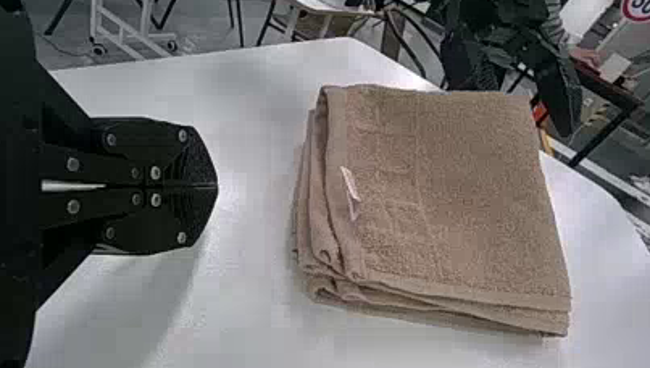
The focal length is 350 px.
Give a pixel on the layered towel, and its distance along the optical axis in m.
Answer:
[462,194], 0.248 m

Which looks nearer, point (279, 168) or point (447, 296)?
point (447, 296)

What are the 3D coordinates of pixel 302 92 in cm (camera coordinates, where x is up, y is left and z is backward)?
(10.4, 2.6, -40.1)

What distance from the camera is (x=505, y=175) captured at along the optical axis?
256 mm

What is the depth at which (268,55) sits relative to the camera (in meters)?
0.446

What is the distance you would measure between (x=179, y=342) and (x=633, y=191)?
6.010 meters

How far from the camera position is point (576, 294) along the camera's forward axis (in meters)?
0.310

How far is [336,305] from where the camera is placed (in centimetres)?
19.7

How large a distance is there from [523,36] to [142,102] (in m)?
0.339

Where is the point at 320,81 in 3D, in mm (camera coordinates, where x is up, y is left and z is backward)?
(131, 6, -450)

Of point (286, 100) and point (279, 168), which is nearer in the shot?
point (279, 168)

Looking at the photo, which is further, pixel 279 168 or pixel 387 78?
pixel 387 78

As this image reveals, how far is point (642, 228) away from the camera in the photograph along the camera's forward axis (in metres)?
3.434

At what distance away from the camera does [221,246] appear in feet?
0.646

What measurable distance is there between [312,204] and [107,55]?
200.4 centimetres

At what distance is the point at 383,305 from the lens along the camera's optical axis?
0.206m

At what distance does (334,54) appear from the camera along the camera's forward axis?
0.568 meters

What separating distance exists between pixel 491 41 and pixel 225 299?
31.6 cm
